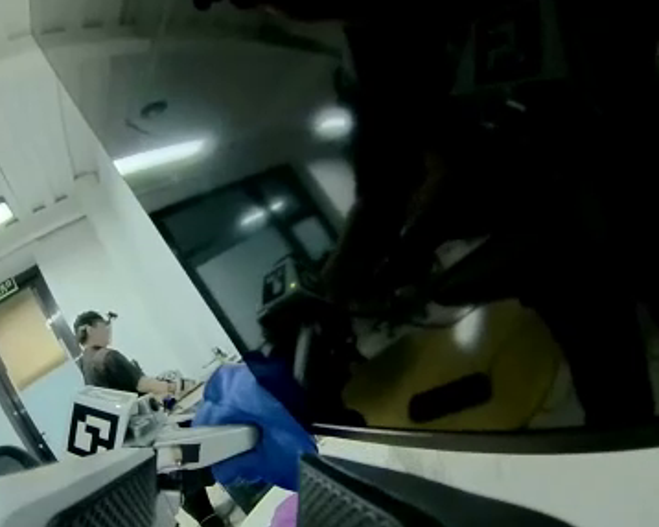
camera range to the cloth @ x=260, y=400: 24.0 cm.
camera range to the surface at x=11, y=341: 135.6 cm.
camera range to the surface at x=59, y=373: 155.9 cm.
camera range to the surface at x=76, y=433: 14.8 cm.
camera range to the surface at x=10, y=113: 90.7 cm.
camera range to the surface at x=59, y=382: 152.9 cm.
